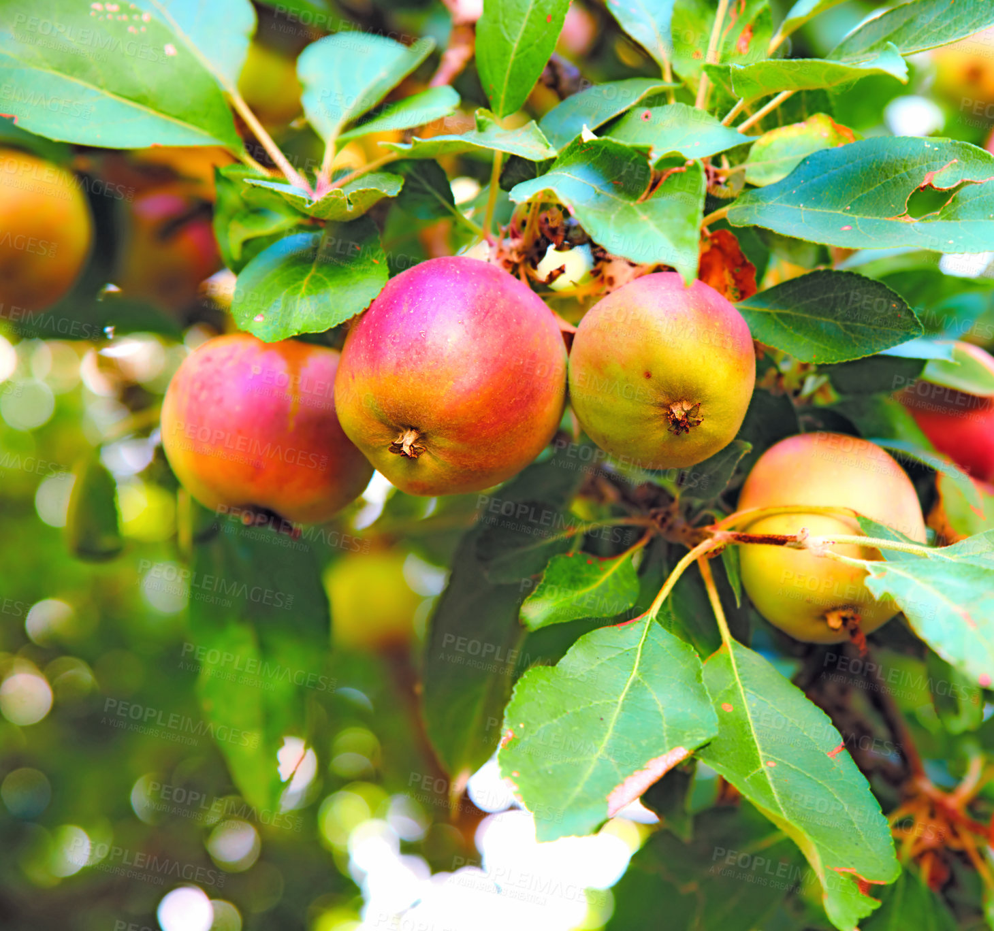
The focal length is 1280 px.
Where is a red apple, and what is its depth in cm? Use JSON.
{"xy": [453, 378], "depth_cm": 30.7}
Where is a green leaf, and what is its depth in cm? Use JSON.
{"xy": [481, 630], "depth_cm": 43.2}
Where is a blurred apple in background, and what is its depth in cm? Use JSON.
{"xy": [166, 248], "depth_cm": 51.5}
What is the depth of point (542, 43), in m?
0.342
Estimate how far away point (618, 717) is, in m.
0.295
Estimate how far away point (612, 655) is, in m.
0.314
